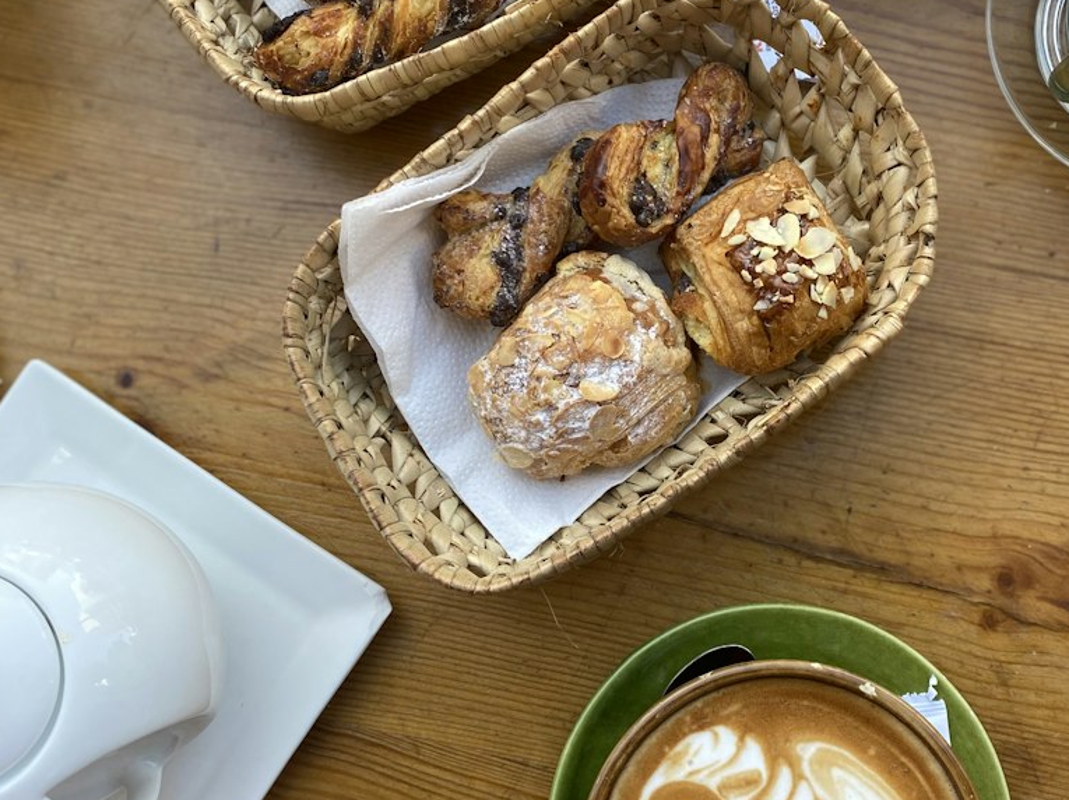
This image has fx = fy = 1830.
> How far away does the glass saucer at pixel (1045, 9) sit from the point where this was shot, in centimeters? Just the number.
67.2
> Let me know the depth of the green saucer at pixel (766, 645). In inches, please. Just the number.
24.5
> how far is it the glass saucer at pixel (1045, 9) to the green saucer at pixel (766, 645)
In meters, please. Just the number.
0.254
